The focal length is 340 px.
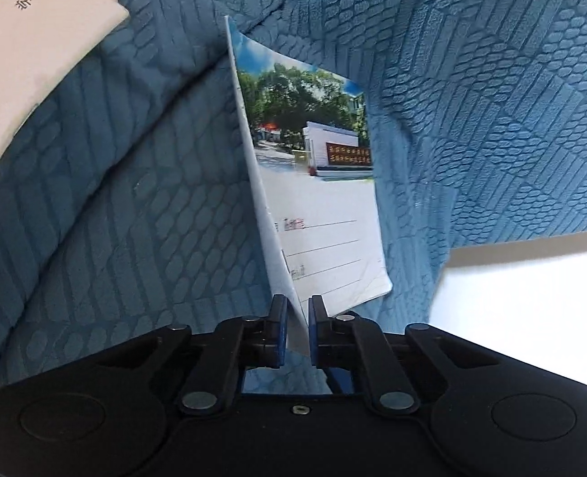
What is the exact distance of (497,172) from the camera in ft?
0.919

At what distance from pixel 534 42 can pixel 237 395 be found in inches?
11.02

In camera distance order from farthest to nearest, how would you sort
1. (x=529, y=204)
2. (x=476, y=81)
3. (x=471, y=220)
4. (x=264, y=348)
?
(x=471, y=220) → (x=529, y=204) → (x=476, y=81) → (x=264, y=348)

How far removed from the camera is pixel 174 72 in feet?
0.471

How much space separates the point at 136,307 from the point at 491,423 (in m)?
0.135

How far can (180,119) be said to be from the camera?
15.0cm

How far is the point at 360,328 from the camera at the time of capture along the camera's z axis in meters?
0.094

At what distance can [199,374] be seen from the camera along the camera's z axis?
0.222 feet

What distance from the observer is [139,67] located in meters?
0.130

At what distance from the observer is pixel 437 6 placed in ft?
0.587

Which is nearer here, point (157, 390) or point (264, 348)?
point (157, 390)

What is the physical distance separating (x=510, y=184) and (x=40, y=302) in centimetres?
37.7

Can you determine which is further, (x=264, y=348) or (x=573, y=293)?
(x=573, y=293)

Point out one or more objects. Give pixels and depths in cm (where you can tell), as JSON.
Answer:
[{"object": "notebook", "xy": [324, 207]}, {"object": "blue textured cloth", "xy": [120, 207], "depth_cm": 13.0}]

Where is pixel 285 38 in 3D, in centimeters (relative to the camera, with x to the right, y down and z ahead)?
(-0.6, -14.1, 20.4)

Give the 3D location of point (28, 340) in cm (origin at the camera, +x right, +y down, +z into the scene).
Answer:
(-10.5, 4.3, 9.6)

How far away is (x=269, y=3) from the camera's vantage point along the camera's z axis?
19.0 centimetres

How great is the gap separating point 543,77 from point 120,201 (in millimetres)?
299
